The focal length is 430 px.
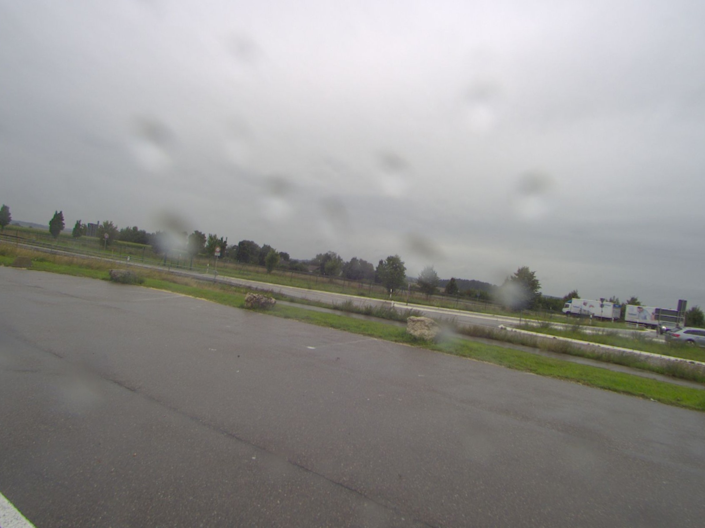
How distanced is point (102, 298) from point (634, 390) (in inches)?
490

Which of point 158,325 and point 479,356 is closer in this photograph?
point 158,325

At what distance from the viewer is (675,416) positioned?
6.44 metres

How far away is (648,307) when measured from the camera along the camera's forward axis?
69.9 meters

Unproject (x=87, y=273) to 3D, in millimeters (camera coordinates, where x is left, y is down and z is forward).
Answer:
(10852, 388, 17699)

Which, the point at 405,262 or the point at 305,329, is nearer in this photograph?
the point at 305,329

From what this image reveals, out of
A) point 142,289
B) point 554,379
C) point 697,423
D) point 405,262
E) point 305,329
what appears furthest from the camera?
point 405,262

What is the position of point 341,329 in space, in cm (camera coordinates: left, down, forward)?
(28, 166, 1132)

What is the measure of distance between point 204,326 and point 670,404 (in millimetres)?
8778

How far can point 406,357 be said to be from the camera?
8.52 m

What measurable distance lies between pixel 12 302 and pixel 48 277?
6.99m

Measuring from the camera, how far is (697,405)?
7451mm

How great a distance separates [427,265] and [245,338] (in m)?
72.9

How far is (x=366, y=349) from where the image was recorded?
8.95 meters

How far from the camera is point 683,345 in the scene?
27309 mm

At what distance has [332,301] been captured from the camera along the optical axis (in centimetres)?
3399

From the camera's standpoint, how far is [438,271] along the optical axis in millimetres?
78995

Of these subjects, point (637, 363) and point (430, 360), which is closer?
point (430, 360)

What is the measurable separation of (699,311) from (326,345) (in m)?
90.4

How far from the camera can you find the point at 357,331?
36.8 ft

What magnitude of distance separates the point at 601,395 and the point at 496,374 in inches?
67.0

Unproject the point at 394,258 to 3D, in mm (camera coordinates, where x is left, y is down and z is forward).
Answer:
(-4746, -624, 48900)

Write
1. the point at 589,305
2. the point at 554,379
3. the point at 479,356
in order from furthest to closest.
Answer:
the point at 589,305 → the point at 479,356 → the point at 554,379
